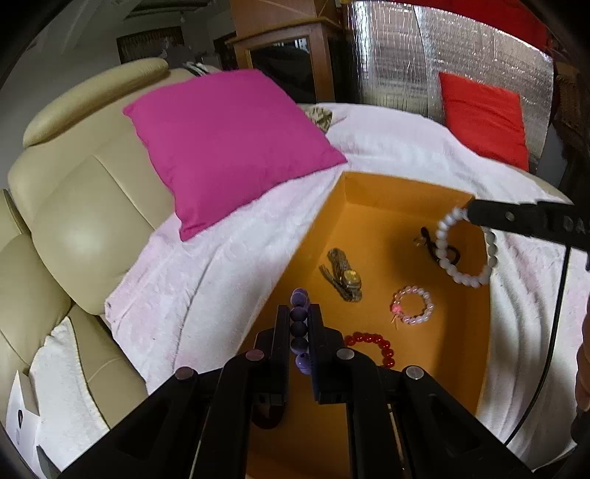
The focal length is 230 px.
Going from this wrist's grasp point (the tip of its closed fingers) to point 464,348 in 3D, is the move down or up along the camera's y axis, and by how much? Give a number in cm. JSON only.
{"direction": "down", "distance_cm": 5.8}

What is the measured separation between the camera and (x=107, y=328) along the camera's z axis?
358 millimetres

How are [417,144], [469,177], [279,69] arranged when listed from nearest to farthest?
[469,177], [417,144], [279,69]

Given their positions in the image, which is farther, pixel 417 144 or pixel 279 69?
pixel 279 69

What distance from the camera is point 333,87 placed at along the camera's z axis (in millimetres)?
727

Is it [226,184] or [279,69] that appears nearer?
[226,184]

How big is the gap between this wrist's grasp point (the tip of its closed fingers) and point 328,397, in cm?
6.7

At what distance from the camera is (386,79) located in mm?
730

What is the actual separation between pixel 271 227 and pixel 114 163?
36.8 cm

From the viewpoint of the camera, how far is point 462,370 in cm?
14.6

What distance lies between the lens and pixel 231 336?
0.242m

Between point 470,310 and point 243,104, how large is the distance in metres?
0.509

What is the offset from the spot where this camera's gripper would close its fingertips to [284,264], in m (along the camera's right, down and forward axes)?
(-0.013, -0.020, 0.163)

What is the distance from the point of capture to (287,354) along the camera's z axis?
8.3cm

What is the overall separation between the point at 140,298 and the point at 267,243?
0.237 meters

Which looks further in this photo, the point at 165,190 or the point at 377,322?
the point at 165,190

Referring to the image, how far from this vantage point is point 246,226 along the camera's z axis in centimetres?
36.6

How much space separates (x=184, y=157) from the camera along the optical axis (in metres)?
0.334

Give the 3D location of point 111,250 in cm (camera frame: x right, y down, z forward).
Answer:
(-34.4, -0.4, 32.4)

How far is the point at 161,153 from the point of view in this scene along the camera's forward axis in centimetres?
33.0

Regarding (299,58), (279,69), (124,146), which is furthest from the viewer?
(279,69)

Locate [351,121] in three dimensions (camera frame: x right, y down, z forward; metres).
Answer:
(0.160, -0.370, 0.546)

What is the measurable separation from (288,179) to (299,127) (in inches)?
5.06

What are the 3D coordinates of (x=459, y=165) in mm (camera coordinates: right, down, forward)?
(401, -212, 414)

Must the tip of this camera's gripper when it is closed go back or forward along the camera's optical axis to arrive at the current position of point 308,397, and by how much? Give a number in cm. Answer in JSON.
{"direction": "forward", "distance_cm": 4.7}

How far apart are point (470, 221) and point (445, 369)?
0.465 ft

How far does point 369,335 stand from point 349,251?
0.116 meters
